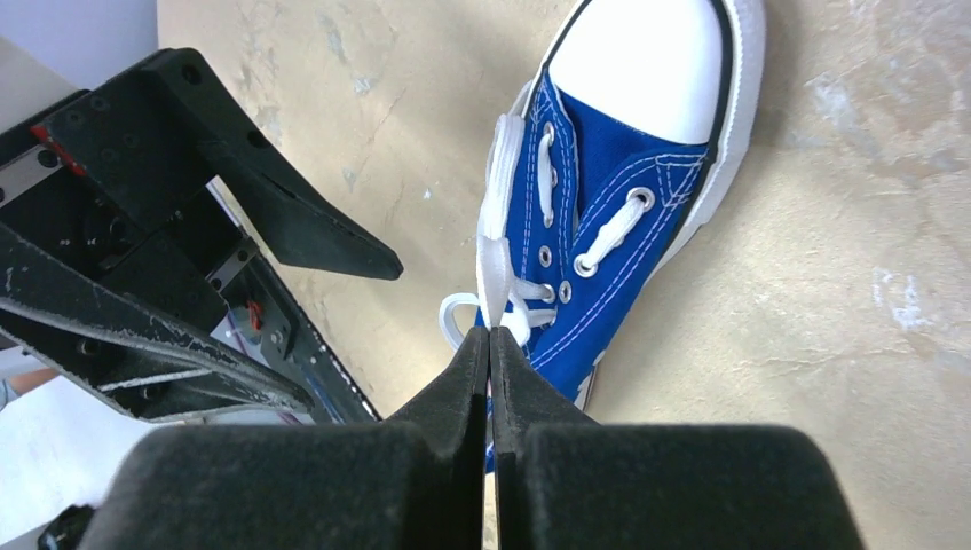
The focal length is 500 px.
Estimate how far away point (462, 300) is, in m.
0.306
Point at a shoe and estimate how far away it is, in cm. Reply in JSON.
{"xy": [625, 128], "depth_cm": 17.2}
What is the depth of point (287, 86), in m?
0.384
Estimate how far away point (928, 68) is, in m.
0.148
